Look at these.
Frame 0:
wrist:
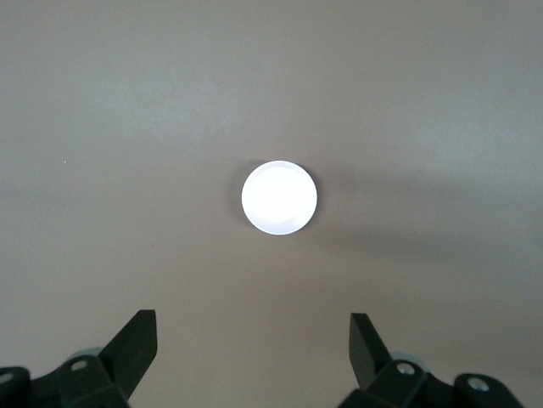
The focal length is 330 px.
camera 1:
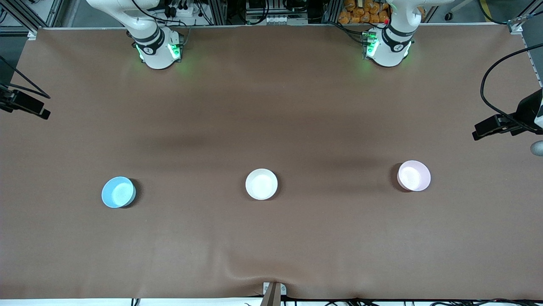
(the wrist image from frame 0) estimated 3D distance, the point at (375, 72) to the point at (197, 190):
356 mm
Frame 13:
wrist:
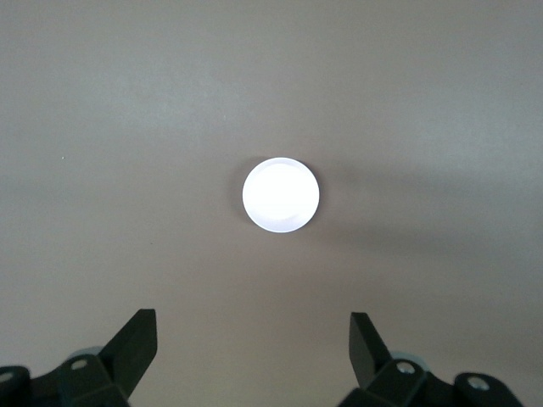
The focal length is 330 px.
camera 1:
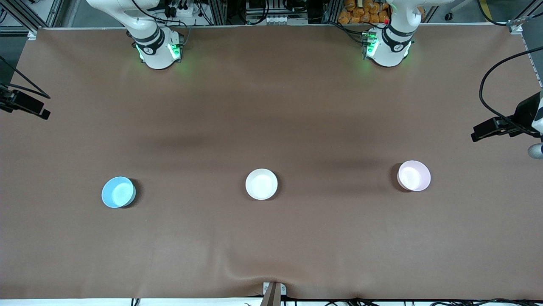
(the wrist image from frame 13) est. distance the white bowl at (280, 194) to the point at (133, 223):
264 mm
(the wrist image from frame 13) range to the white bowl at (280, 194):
553 mm
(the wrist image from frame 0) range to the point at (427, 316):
597 mm
